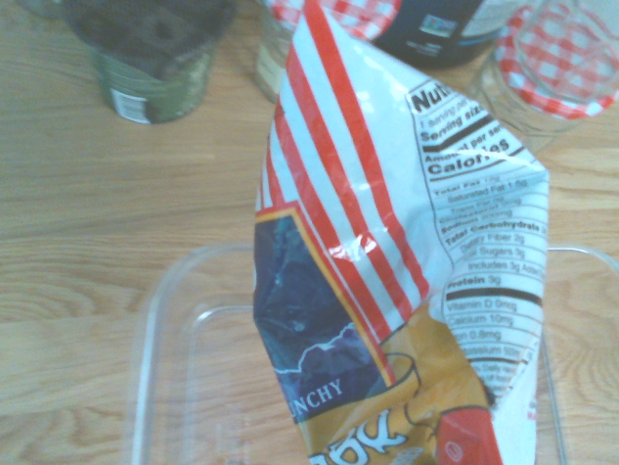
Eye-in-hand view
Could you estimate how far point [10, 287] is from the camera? 0.340 meters
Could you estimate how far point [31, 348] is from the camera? 0.332 meters
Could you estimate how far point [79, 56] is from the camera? 0.398 meters
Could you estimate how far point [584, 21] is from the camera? 0.340 meters
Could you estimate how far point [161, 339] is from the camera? 0.346 meters
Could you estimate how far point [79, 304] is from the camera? 0.343 meters
